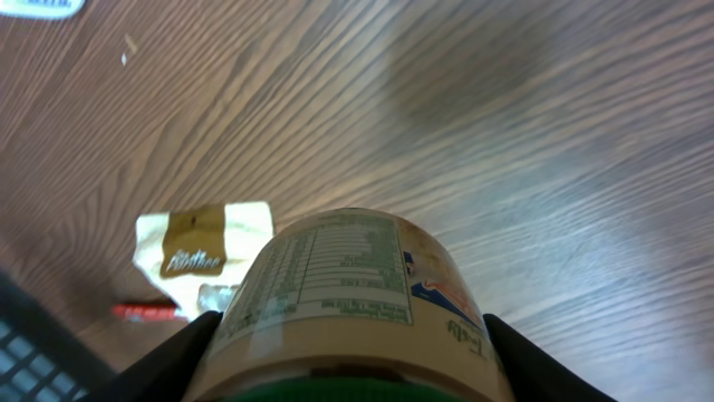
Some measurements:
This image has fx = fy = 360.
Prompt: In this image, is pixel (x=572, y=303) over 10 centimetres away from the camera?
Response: yep

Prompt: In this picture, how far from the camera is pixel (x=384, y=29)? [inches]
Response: 8.8 inches

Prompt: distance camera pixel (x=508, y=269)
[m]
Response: 0.280 metres

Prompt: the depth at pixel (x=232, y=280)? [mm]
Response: 320 millimetres

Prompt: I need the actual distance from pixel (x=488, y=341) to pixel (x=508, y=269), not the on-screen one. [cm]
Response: 22.5 centimetres

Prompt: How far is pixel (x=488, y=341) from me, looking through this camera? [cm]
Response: 7.6 centimetres

